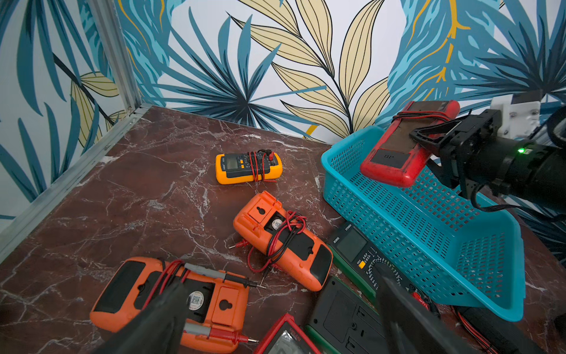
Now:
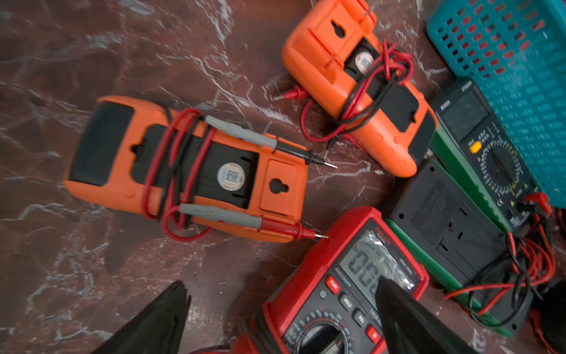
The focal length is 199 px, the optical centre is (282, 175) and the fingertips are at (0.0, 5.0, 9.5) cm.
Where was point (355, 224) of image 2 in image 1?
[275, 326]
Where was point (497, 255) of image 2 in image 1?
[394, 347]
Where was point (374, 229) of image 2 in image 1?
[288, 330]
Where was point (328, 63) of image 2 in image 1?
[254, 228]
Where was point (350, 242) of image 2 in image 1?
[270, 341]
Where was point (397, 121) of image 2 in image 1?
[300, 253]
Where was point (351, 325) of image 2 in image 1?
out of view
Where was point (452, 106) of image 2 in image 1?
[341, 240]
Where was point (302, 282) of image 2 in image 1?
out of view
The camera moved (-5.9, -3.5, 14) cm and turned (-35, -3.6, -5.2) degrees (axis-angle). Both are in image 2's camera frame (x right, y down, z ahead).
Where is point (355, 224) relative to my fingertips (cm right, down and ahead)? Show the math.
Same point in image 1: (275, 326)
Lens distortion: small
Corrected for the turn = (275, 326) rotated by (35, 3.6, 5.2) degrees = (282, 182)
Disparity in x = 282 - 355 = -73 px
Pixels from centre = 282 - 282 = 0 px
Depth = (focal length · move right - pixels from centre · move ahead) / disparity = (199 · (-5.9) - 0 · 14) / (-73) = (-1174.1 - 0) / (-73) = -1174.1 / (-73) = 16.1 cm
Right of the camera ≈ 5.9 cm
Down from the camera ≈ 3.6 cm
From the fingertips = (right, down, depth) - fingertips = (5.9, 3.6, 16.1) - (0.0, 5.0, 9.5) = (5.9, -1.4, 6.6) cm
Between the fingers? no
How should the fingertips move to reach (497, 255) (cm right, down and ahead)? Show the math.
Same point in image 1: (394, 347)
Lens distortion: small
Corrected for the turn = (394, 347) rotated by (35, 3.6, 5.2) degrees = (372, 205)
Disparity in x = 372 - 497 = -125 px
Pixels from centre = 372 - 282 = 90 px
Depth = (focal length · move right - pixels from centre · move ahead) / disparity = (199 · (-5.9) - 90 · 14) / (-125) = (-1174.1 - 1260) / (-125) = -2434.1 / (-125) = 19.5 cm
Right of the camera ≈ 21.2 cm
Down from the camera ≈ 7.3 cm
From the fingertips = (right, down, depth) - fingertips = (21.2, 7.3, 19.5) - (0.0, 5.0, 9.5) = (21.2, 2.3, 10.0) cm
Between the fingers? no
